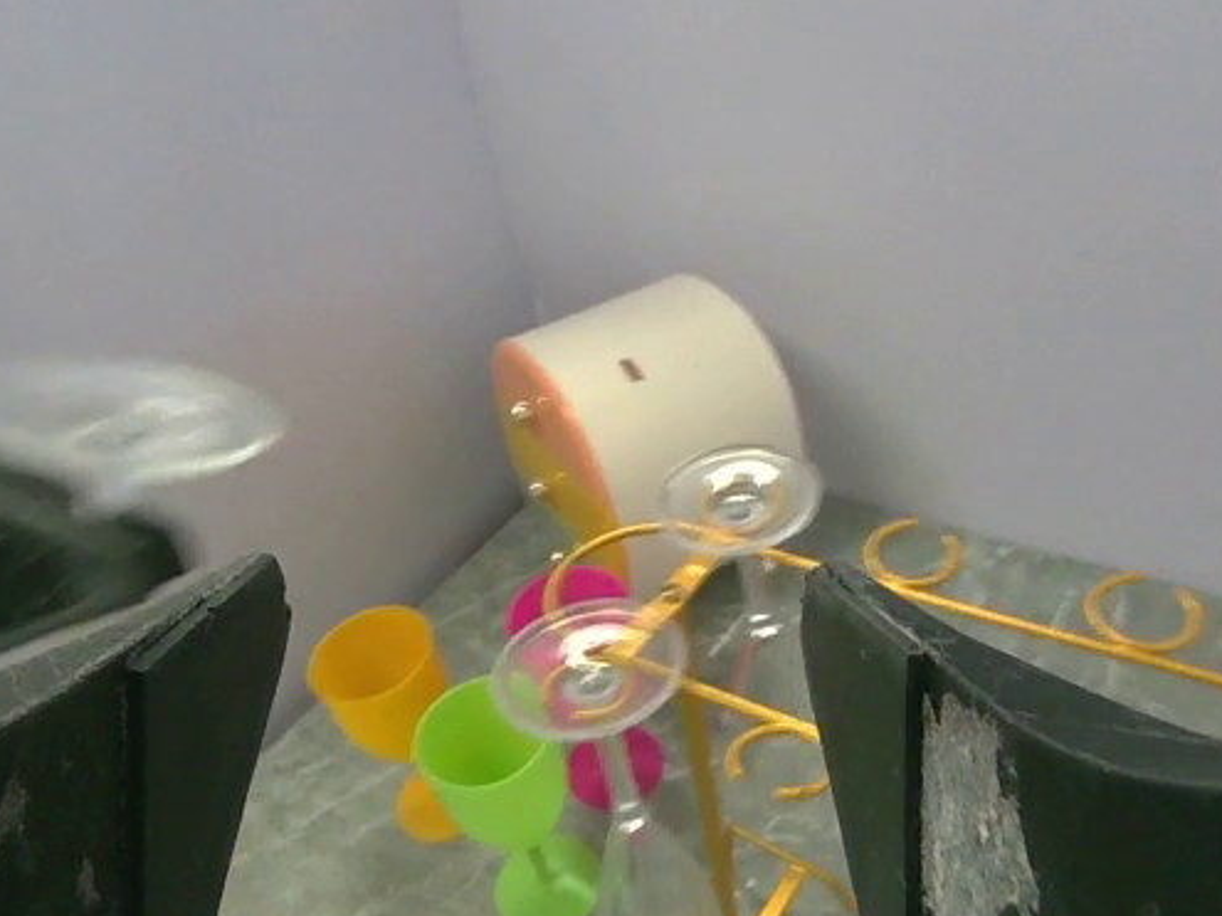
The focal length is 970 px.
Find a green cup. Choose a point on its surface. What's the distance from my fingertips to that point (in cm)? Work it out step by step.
Where the fingertips would meet: pixel (561, 569), depth ≈ 14.9 cm
Green cup: pixel (544, 897), depth ≈ 64.3 cm
Ahead = object depth - fingertip depth = 64.3 - 14.9 = 49.4 cm
Right of the fingertips ≈ -2.2 cm
Down from the fingertips ≈ 27.4 cm
Straight-line distance = sqrt(ahead^2 + right^2 + down^2) = sqrt(49.4^2 + (-2.2)^2 + 27.4^2) = 56.5 cm
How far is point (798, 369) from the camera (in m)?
0.861
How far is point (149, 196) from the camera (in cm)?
67.8
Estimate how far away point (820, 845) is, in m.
0.641
